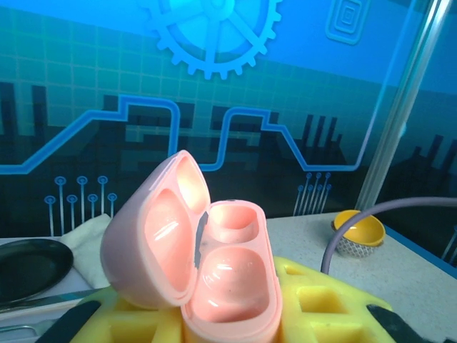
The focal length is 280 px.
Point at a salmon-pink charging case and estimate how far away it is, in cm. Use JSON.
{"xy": [223, 282], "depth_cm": 6.6}
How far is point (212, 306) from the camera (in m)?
0.061
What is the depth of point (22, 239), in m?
0.518
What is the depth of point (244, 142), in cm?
66.3
